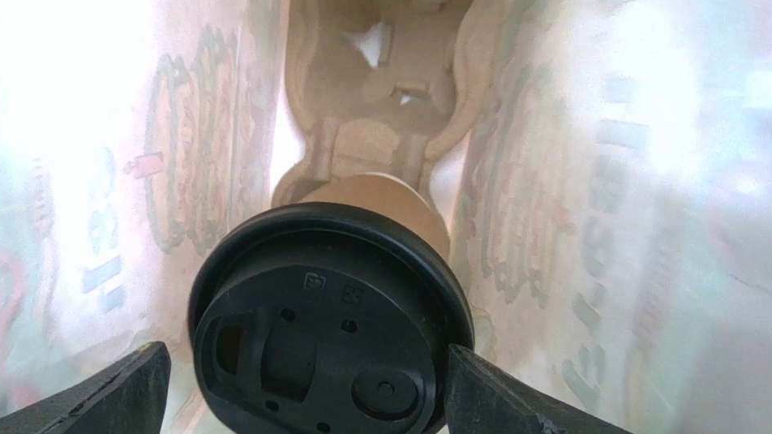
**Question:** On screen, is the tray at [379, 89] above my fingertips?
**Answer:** yes

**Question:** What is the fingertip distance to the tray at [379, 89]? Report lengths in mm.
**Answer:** 191

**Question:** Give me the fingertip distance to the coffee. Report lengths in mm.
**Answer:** 13

